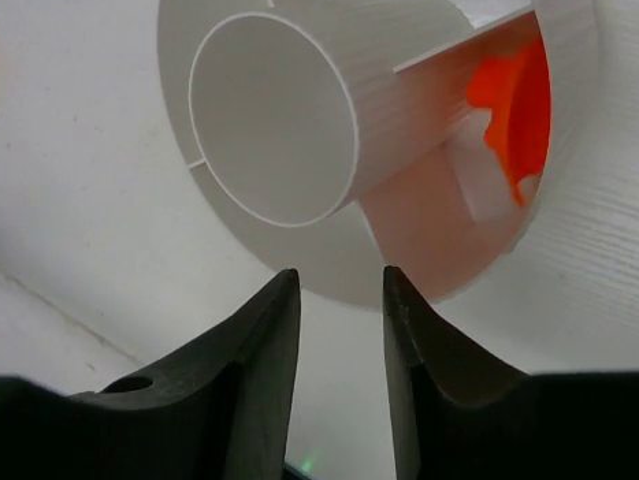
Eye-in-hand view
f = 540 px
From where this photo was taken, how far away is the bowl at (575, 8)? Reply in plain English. In camera coordinates, the bowl at (575, 8) has a depth of 0.170 m.
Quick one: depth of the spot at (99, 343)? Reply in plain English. Along the camera's viewing axis, the spot at (99, 343) is 0.575 m out.
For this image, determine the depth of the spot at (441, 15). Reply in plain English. The distance between the lens and the spot at (441, 15) is 0.188 m.
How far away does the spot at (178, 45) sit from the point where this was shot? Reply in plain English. In this image, the depth of the spot at (178, 45) is roughly 0.203 m.
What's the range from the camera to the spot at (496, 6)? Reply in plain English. From where the picture was taken, the spot at (496, 6) is about 0.195 m away.
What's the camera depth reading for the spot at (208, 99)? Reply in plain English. From the look of it, the spot at (208, 99) is 0.168 m from the camera.
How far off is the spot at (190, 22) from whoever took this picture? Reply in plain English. The spot at (190, 22) sits 0.200 m from the camera.
